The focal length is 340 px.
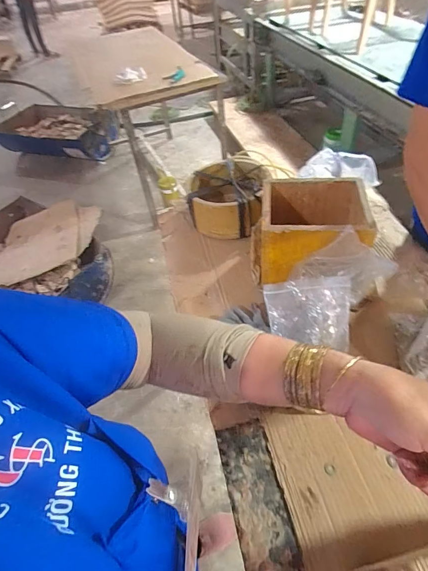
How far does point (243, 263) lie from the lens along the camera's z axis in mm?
823

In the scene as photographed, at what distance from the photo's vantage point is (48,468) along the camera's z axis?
0.658ft

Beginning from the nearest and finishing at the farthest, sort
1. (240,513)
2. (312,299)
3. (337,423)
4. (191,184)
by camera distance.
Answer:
(240,513) → (337,423) → (312,299) → (191,184)

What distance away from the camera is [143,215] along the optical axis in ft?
8.311

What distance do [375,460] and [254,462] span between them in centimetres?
18.7

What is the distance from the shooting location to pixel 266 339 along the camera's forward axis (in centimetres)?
31.0

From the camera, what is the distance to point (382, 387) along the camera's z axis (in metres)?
0.238

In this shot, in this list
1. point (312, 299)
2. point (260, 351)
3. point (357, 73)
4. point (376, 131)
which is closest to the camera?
point (260, 351)

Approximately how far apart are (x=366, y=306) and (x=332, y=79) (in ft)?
7.267

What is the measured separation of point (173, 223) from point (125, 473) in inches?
32.42

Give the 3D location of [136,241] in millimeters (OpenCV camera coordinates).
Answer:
(-526, -300, 2324)

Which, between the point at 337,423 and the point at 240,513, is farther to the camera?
the point at 337,423

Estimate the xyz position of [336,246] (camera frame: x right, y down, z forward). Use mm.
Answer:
(231, -74, 637)

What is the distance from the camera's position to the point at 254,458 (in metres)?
0.541

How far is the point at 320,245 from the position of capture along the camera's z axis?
2.122 ft

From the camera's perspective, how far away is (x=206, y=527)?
1139 mm

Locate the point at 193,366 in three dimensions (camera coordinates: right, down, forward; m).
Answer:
(-0.019, 0.077, 0.323)

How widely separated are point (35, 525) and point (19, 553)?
13 mm

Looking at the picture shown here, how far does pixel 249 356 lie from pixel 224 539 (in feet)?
3.690

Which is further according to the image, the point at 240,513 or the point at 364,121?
the point at 364,121

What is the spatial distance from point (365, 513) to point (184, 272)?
0.597 meters

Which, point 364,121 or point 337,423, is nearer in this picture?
point 337,423

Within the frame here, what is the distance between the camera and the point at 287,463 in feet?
1.725
